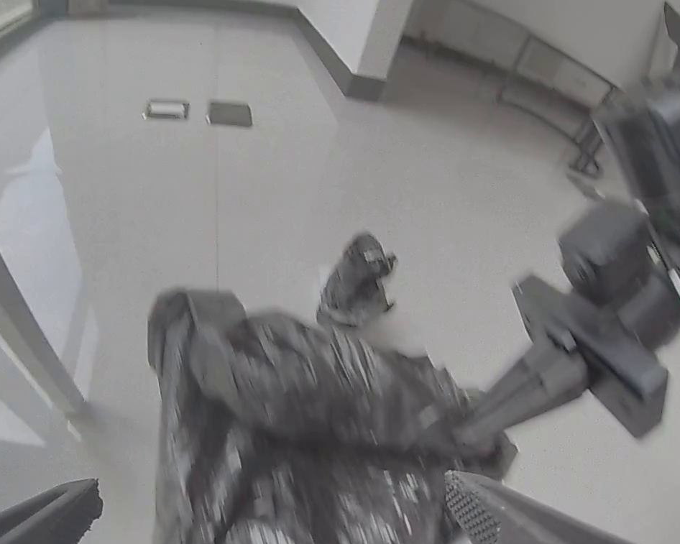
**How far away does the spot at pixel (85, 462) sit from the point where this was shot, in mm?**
About 324 mm

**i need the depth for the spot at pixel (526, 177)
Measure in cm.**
About 130.2 cm

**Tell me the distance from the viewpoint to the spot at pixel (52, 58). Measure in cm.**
About 99.6 cm

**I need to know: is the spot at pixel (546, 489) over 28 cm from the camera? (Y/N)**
Y

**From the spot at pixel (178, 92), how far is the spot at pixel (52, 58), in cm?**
About 60.2 cm

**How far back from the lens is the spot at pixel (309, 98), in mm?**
About 1182 mm

